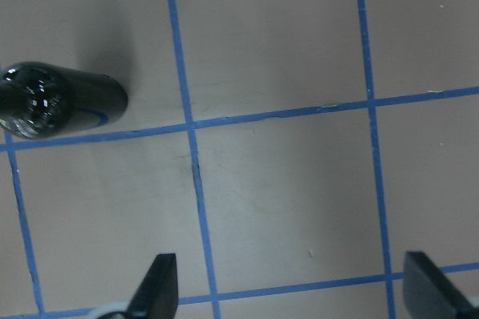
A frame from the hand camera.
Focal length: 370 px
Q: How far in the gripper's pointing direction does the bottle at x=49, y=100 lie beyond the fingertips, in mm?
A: 172 millimeters
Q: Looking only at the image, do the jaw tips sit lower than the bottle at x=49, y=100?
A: Yes
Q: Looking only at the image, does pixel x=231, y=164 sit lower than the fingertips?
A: No
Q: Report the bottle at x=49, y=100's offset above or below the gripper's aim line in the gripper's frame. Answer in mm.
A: 64 millimeters up
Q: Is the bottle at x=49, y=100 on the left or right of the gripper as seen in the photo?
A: Left
